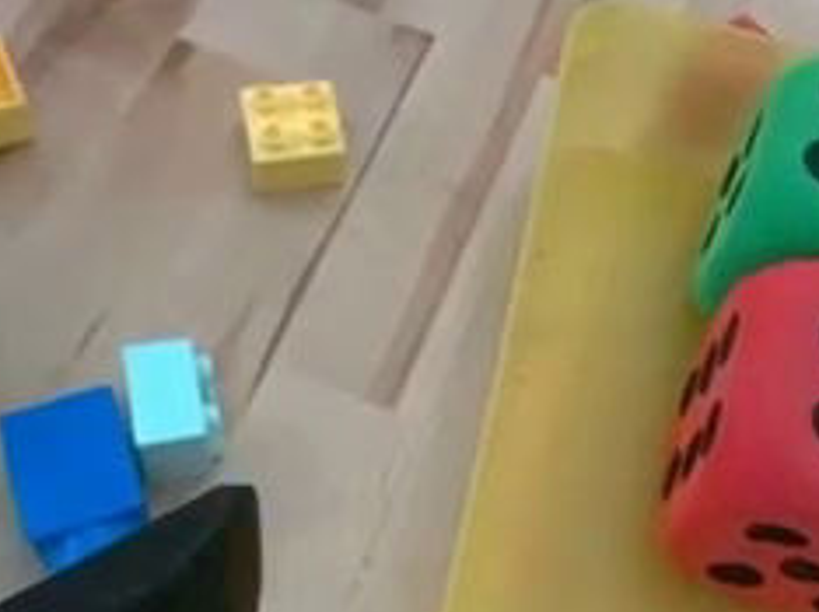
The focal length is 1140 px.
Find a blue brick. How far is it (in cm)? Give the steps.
Location: (64, 438)
Opposite edges: (11, 491), (132, 457)
Span in the image = √((132 - 11)² + (491 - 457)²) = 126 px
Actual span ≈ 3.3 cm
Depth = focal length × actual span / span in the image = 1140 × 3.3 / 126 = 29.9 cm
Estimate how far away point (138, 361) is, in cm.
32.6
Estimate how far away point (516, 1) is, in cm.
46.0
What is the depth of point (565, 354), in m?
0.386
